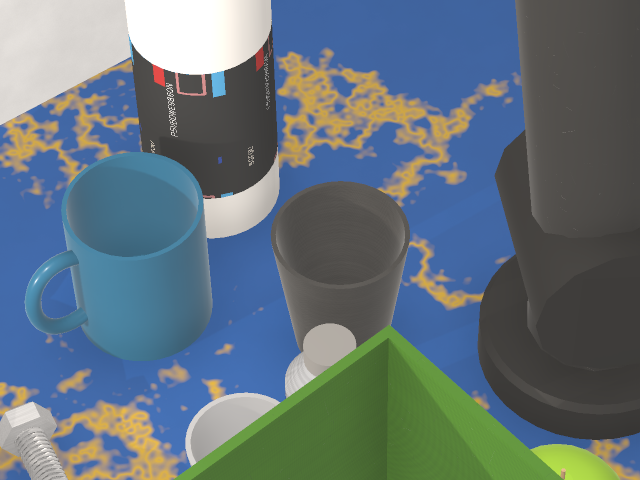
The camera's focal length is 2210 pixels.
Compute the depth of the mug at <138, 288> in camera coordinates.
Looking through the camera, the mug at <138, 288> is about 4.3 ft away.
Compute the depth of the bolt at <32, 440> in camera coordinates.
Looking through the camera, the bolt at <32, 440> is about 4.3 ft away.
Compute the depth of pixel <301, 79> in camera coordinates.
Looking through the camera, pixel <301, 79> is about 5.0 ft away.
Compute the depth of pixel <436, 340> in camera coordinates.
Looking through the camera, pixel <436, 340> is about 4.6 ft away.
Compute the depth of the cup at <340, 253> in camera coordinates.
Looking through the camera, the cup at <340, 253> is about 4.5 ft away.
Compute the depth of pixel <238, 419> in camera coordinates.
Looking through the camera, pixel <238, 419> is about 4.2 ft away.
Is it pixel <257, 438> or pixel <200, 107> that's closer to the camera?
Out of pixel <257, 438> and pixel <200, 107>, closest to the camera is pixel <257, 438>.
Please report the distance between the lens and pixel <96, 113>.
In camera coordinates, pixel <96, 113> has a depth of 5.0 ft.
